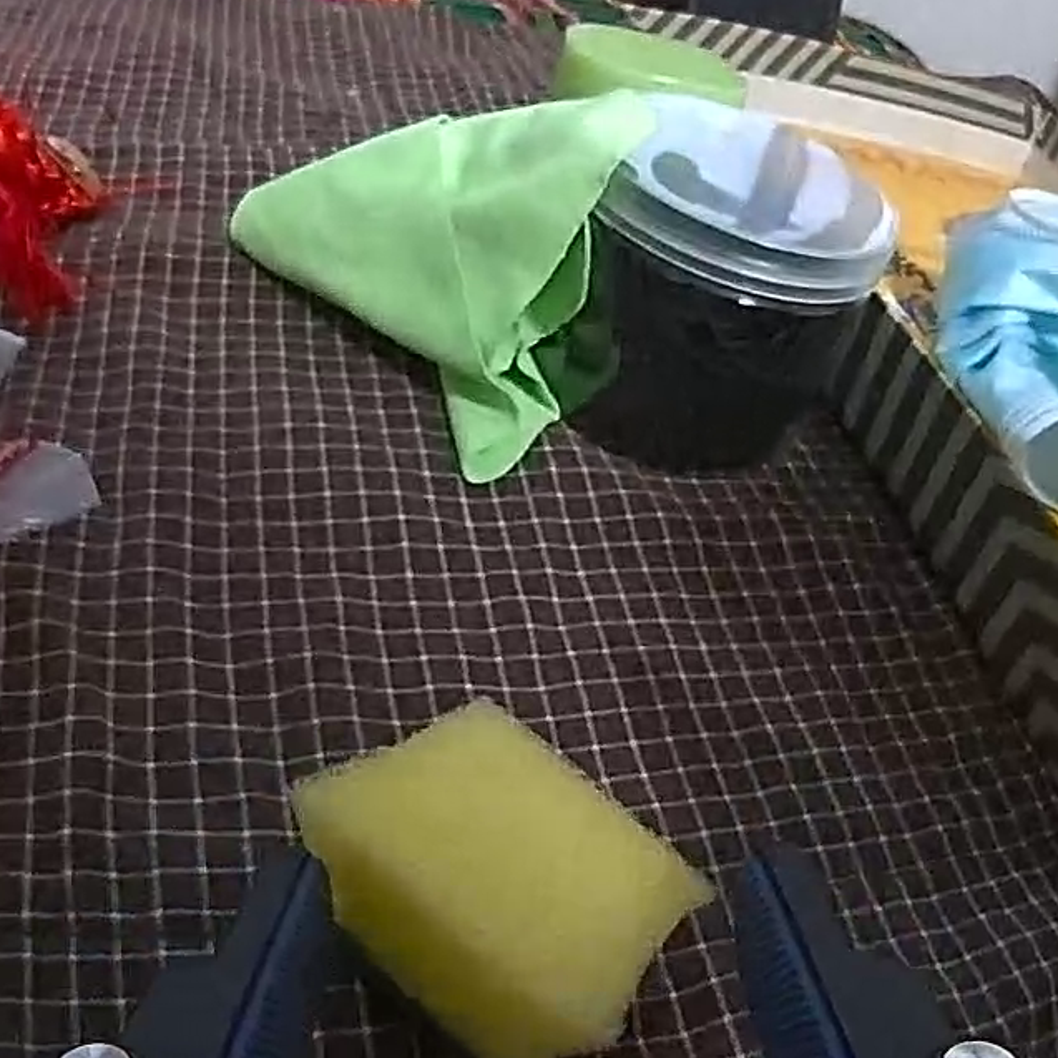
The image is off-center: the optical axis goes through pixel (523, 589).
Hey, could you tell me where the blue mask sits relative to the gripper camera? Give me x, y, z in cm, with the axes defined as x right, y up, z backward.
(14.0, 8.5, -24.1)
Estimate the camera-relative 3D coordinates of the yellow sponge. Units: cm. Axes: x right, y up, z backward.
(-0.2, -3.5, -11.4)
